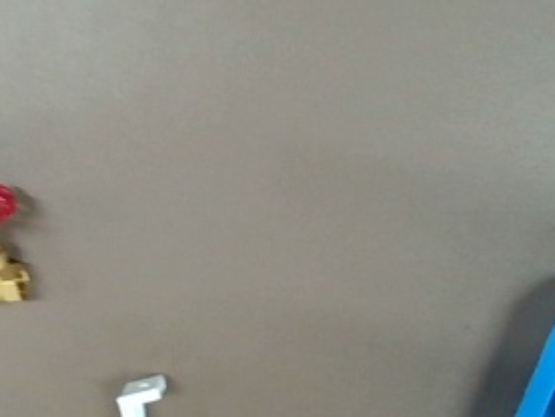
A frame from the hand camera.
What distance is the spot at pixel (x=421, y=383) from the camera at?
The spot at pixel (x=421, y=383) sits about 0.494 m away.

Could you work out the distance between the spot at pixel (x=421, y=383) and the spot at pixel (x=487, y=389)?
The distance is about 0.040 m.

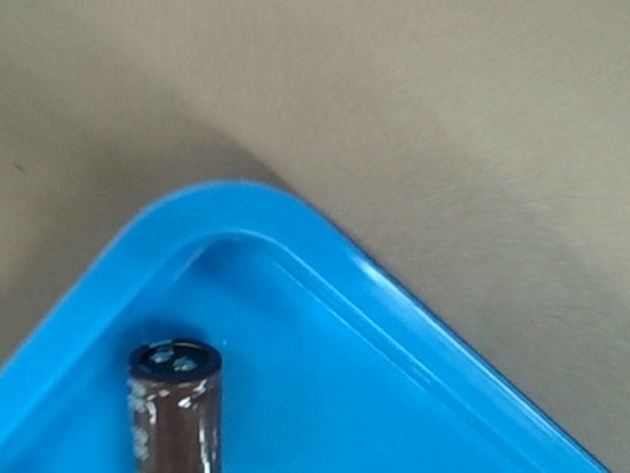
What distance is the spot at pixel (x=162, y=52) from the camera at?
The spot at pixel (x=162, y=52) sits about 0.200 m away.

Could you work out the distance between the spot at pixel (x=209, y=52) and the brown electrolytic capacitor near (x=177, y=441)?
The distance is about 0.116 m.

